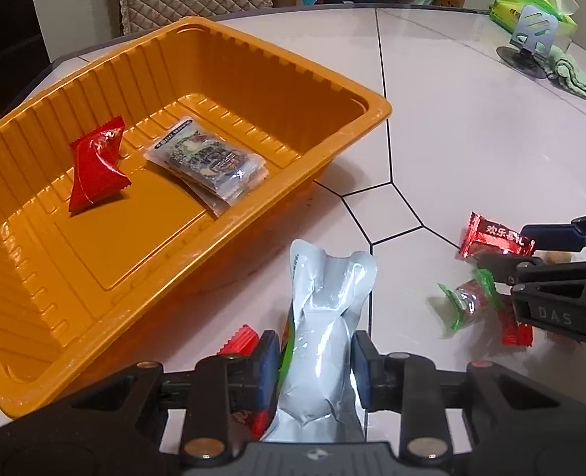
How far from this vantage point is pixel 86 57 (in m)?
0.391

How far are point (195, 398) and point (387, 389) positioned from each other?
5.2 centimetres

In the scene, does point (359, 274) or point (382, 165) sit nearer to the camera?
point (359, 274)

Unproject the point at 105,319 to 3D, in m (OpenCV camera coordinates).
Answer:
(-0.076, 0.032, 0.139)

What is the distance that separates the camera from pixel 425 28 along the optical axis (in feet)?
1.581

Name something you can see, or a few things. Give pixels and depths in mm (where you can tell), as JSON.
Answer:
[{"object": "red packet", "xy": [97, 168], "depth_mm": 238}, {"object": "orange tray", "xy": [235, 225], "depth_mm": 169}, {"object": "clear-wrapped packet", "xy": [208, 160]}, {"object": "green-wrapped candy", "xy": [469, 296], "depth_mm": 212}, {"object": "silver pouch", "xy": [326, 312], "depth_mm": 153}]

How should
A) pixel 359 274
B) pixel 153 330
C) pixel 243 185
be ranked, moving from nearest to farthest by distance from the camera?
pixel 359 274 < pixel 153 330 < pixel 243 185

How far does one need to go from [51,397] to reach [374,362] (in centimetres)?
12.2

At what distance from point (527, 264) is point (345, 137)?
0.127 metres

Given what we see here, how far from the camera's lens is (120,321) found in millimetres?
139

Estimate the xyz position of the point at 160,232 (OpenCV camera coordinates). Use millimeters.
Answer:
(-89, -4, 243)

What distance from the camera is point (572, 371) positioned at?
0.199 meters

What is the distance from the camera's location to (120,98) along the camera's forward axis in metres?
0.282

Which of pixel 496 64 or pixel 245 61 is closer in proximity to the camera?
pixel 245 61

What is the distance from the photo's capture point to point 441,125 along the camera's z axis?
13.21 inches

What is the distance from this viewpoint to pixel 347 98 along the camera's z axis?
24.2cm

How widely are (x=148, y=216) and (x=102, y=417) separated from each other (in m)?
0.202

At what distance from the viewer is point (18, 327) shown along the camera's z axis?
6.36 inches
